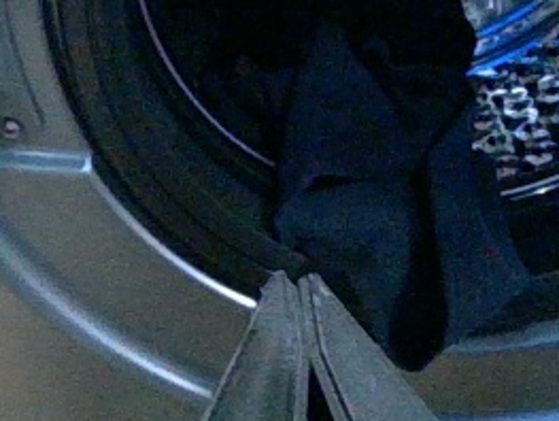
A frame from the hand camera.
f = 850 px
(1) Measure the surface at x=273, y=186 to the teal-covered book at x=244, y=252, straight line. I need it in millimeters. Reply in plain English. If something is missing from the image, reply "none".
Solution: none
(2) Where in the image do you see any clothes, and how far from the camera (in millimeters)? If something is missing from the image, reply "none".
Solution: x=373, y=166, 520 mm
